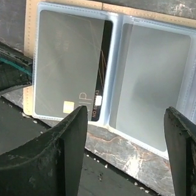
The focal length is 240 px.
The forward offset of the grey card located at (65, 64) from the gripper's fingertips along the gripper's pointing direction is two inches.
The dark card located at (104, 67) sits two inches from the gripper's fingertips.
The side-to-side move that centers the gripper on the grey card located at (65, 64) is two inches to the left.
